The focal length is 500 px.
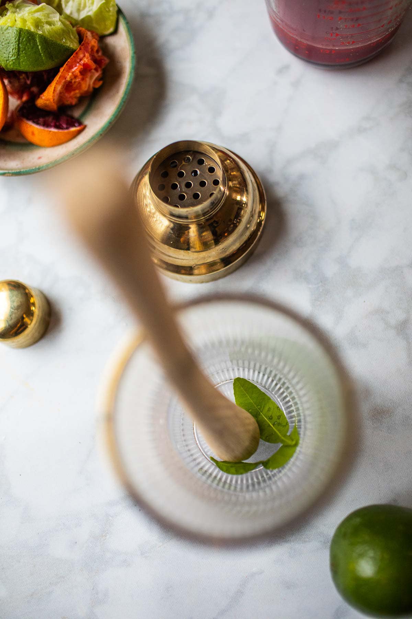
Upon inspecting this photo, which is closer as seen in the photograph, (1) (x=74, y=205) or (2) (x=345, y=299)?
(1) (x=74, y=205)

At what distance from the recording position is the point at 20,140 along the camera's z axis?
20.1 inches

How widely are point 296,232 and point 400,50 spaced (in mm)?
227

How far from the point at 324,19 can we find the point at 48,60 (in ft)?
0.84

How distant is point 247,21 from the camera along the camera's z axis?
21.7 inches

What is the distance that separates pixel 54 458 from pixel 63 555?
0.09 metres

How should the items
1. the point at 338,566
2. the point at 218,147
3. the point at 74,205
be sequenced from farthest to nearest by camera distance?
the point at 218,147
the point at 338,566
the point at 74,205

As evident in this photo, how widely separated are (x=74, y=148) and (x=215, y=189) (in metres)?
0.15

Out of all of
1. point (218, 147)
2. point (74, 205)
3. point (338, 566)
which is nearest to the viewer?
point (74, 205)

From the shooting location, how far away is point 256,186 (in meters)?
0.50

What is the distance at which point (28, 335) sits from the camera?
49cm

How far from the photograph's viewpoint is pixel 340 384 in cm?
47

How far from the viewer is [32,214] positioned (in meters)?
0.54

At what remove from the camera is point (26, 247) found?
537mm

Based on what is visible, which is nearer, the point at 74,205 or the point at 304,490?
the point at 74,205

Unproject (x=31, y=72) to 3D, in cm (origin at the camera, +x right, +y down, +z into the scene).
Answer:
(-17, -23, 50)

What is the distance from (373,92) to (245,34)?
0.50ft

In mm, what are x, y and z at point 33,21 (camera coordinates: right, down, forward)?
(-161, -269, 469)

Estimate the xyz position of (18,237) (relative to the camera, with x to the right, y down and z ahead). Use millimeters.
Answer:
(-202, -77, 540)

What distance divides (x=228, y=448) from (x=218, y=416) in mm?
29

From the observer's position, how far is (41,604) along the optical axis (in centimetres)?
47

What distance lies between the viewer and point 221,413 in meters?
0.41

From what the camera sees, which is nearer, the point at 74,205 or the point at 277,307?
the point at 74,205
